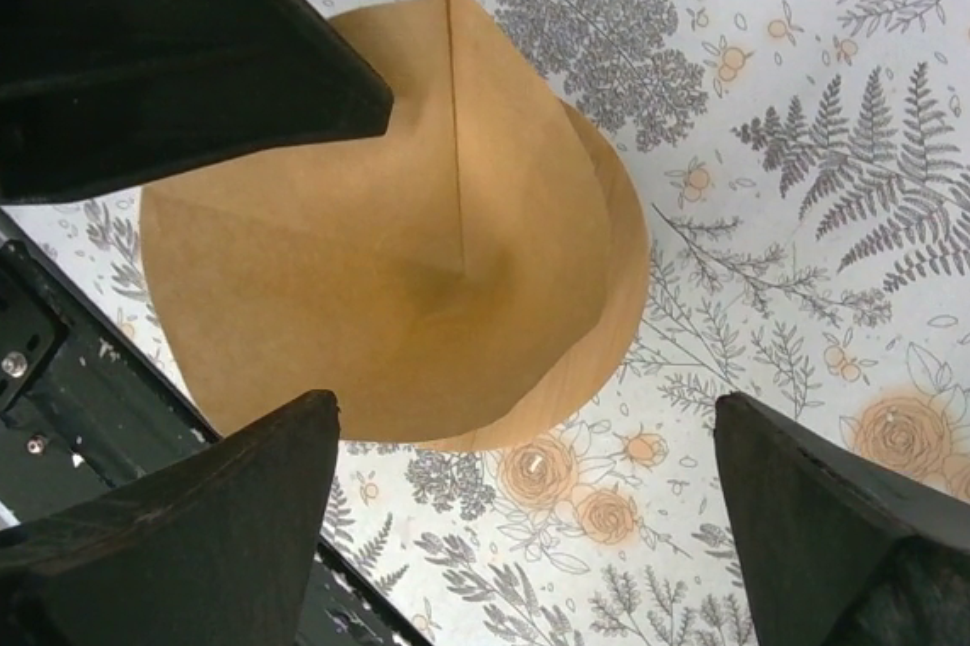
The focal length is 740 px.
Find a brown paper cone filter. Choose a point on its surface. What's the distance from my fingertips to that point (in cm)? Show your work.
Where the fingertips would meet: at (524, 407), depth ≈ 14.9 cm
Brown paper cone filter: at (379, 269), depth ≈ 21.0 cm
Ahead = object depth − fingertip depth = 21.0 − 14.9 = 6.1 cm
Right of the fingertips ≈ -4.2 cm
Down from the fingertips ≈ -3.2 cm
Total distance = √(ahead² + right² + down²) = √(6.1² + (-4.2)² + (-3.2)²) = 8.1 cm
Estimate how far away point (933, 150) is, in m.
0.334
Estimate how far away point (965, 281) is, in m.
0.331
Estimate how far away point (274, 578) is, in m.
0.112
